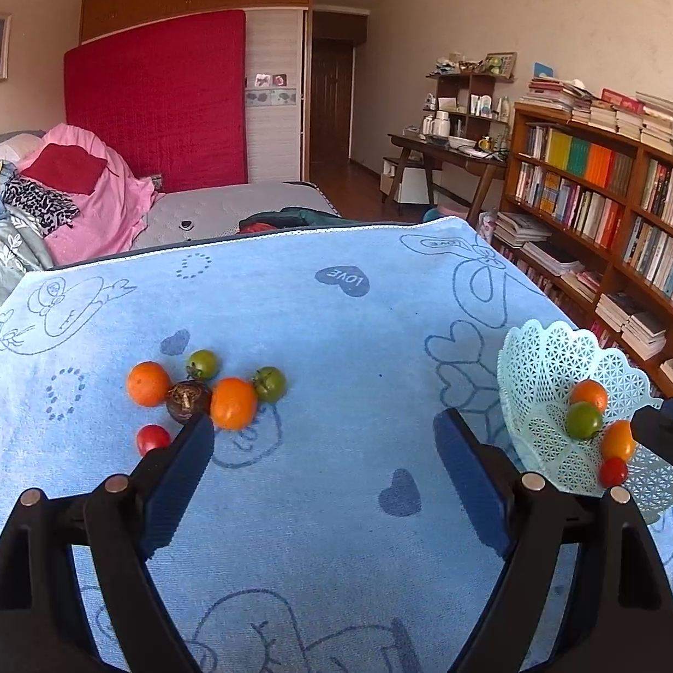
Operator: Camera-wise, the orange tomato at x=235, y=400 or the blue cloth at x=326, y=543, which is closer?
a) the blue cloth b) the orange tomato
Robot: a
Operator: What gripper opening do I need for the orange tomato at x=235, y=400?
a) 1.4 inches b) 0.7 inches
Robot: a
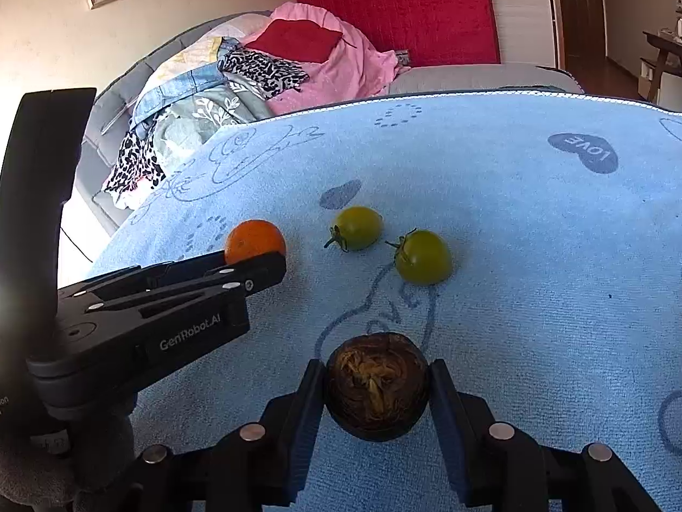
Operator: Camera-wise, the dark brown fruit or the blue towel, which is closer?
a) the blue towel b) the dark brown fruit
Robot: b
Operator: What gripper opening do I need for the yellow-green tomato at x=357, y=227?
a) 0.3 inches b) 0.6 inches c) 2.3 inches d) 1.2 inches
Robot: d
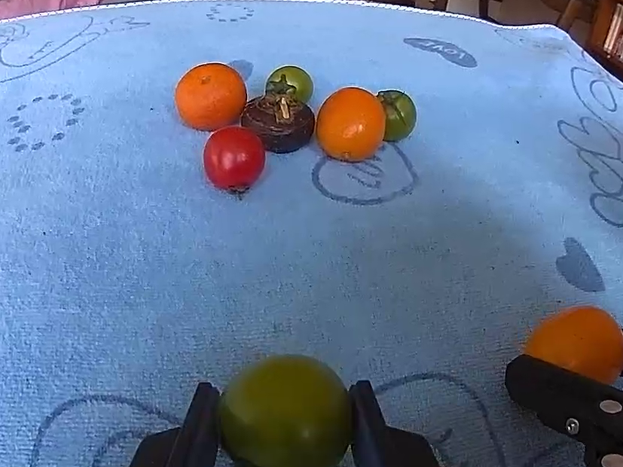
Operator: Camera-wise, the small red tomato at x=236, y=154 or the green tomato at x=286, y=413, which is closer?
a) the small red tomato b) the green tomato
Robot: b
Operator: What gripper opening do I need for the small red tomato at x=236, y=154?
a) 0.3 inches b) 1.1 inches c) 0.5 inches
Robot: b
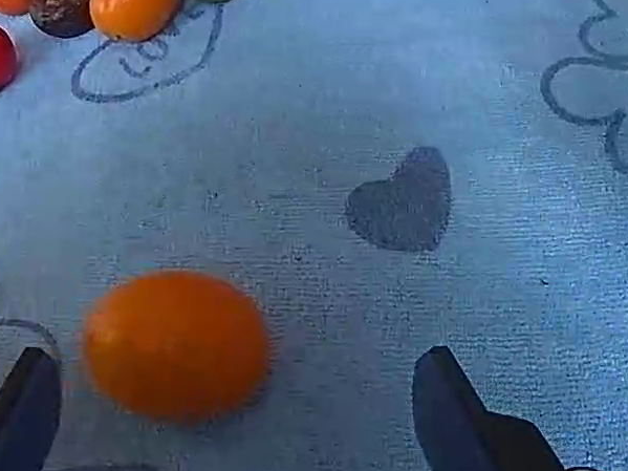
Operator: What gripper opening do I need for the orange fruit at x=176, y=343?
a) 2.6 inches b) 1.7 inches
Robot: b
